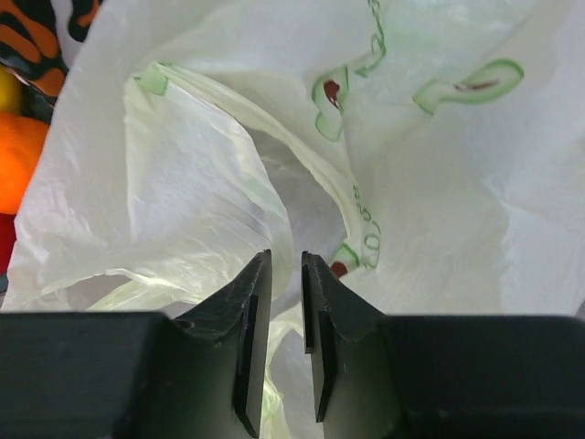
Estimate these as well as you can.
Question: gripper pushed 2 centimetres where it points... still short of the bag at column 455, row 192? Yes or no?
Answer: yes

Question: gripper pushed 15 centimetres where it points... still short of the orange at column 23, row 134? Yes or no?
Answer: no

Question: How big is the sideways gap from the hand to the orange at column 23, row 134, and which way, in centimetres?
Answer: 18 centimetres left

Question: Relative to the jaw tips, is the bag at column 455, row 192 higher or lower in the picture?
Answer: higher

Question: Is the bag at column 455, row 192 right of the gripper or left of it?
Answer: right

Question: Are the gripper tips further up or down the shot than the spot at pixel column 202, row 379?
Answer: up

